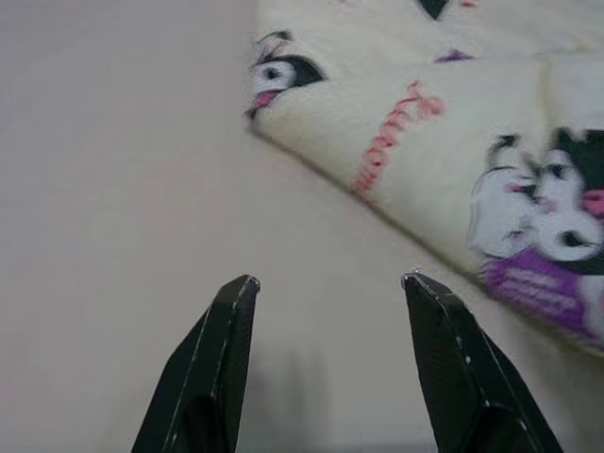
**Question:** Is it more than 30 cm from the camera to pixel column 360, row 139?
A: No
B: Yes
**Answer:** B

**Question:** What's the z-distance of pixel column 552, row 292 from the camera?
A: 54.9 cm
B: 34.2 cm
**Answer:** B

**Question:** Straight-line distance, pixel column 360, row 139 to pixel column 573, row 325?
A: 52.0 cm
B: 26.4 cm
**Answer:** B

**Question:** Say the depth of pixel column 122, row 172.
A: 104.7 cm
B: 45.3 cm
C: 68.9 cm
D: 29.8 cm
**Answer:** B

**Question:** How much distance lies between pixel column 453, row 273 and pixel column 552, row 292, point to point?
A: 14.5 cm
B: 22.8 cm
C: 9.3 cm
**Answer:** C

**Question:** Relative to the camera, is pixel column 204, row 223 nearer than pixel column 573, row 325?
A: No
B: Yes
**Answer:** A

**Question:** How far is it from pixel column 204, row 223 over to pixel column 122, row 172?
A: 12.5 cm
B: 6.5 cm
C: 24.0 cm
D: 46.3 cm
**Answer:** A

**Question:** Please tell me the depth of pixel column 453, row 273 as seen from the camera.
A: 65.5 cm
B: 41.0 cm
**Answer:** B

